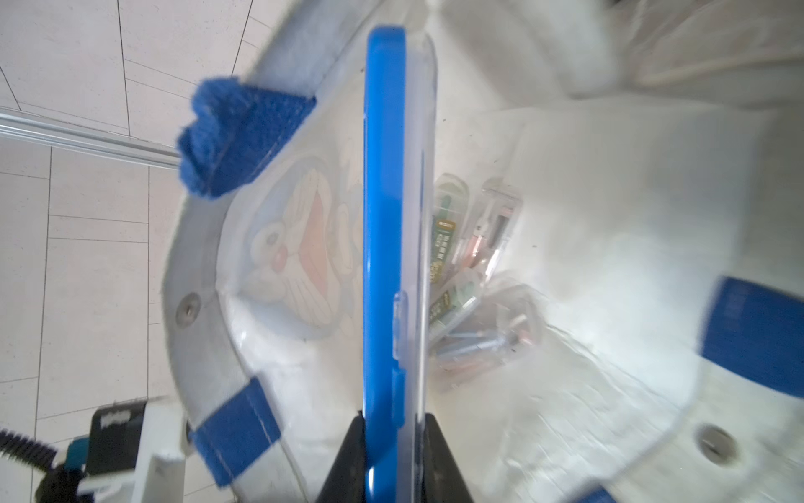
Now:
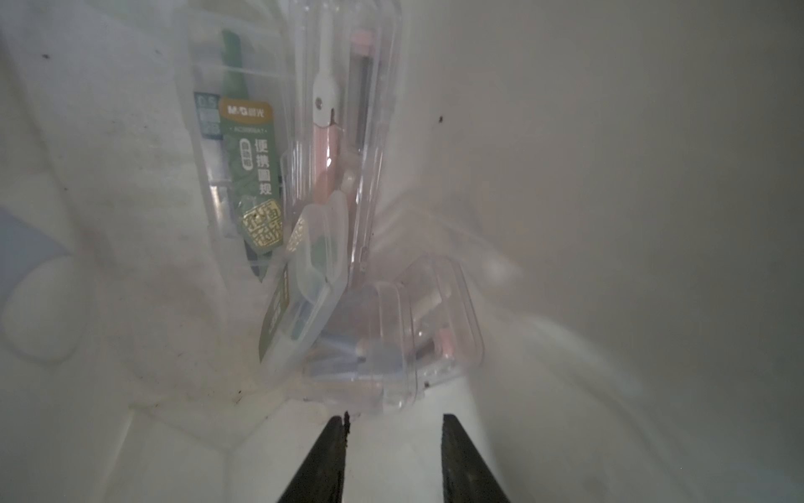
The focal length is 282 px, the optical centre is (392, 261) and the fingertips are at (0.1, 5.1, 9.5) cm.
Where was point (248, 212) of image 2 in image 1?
[430, 264]
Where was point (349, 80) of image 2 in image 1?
[495, 223]
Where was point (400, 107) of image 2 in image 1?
[515, 236]
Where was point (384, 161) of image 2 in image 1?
[503, 255]
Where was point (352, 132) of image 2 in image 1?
[490, 241]
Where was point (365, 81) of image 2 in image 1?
[502, 225]
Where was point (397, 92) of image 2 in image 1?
[515, 230]
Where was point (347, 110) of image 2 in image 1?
[490, 233]
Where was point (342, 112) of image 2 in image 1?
[488, 233]
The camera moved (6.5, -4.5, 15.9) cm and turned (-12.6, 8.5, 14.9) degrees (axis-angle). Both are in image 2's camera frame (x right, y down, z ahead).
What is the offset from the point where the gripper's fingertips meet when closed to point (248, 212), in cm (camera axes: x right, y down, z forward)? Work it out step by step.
In image 1: (430, 264)
Lens distortion: small
Corrected for the turn = (430, 264) rotated by (12.6, -8.5, -14.9) degrees = (380, 197)
Parallax in x = 380 - 248 = 132 px
Pixels from centre = 380 - 392 = -12 px
Depth = (focal length × move right - pixels from centre × move ahead) / parallax = (282 × 6.5 - (-12) × 15.9) / 132 = (1833 - (-190.8)) / 132 = 2023.8 / 132 = 15.3 cm
Right of the camera ≈ -7.8 cm
Down from the camera ≈ -2.5 cm
Offset = (right, down, depth) - fingertips = (-7.8, -2.5, 15.3) - (0.1, 5.1, 9.5) = (-7.9, -7.6, 5.8) cm
Would the fingertips close on that exact spot? no
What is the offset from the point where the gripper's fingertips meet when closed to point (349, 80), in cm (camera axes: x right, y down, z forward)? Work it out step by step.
In image 1: (495, 223)
Lens distortion: small
Corrected for the turn = (495, 223) rotated by (12.6, -8.5, -14.9) degrees = (434, 139)
Parallax in x = 434 - 349 = 85 px
Pixels from centre = 434 - 392 = 42 px
Depth = (focal length × move right - pixels from centre × move ahead) / parallax = (282 × 6.5 - 42 × 15.9) / 85 = (1833 - 667.8) / 85 = 1165.2 / 85 = 13.7 cm
Right of the camera ≈ -2.1 cm
Down from the camera ≈ -8.2 cm
Offset = (right, down, depth) - fingertips = (-2.1, -8.2, 13.7) - (0.1, 5.1, 9.5) = (-2.2, -13.3, 4.2) cm
Would the fingertips close on that exact spot? no
